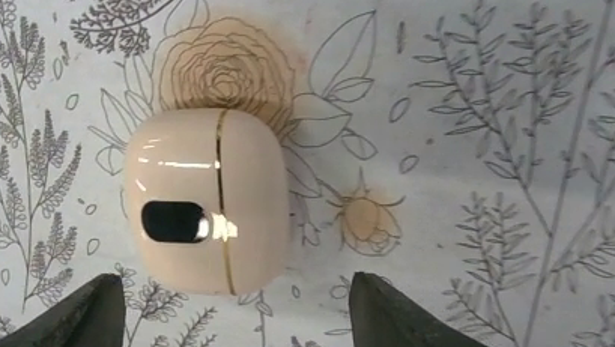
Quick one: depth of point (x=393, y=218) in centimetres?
18.9
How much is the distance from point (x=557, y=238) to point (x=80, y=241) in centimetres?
14.3
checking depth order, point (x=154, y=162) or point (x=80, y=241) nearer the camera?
point (x=154, y=162)
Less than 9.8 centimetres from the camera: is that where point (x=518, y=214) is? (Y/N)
N.
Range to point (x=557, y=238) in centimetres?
18.6
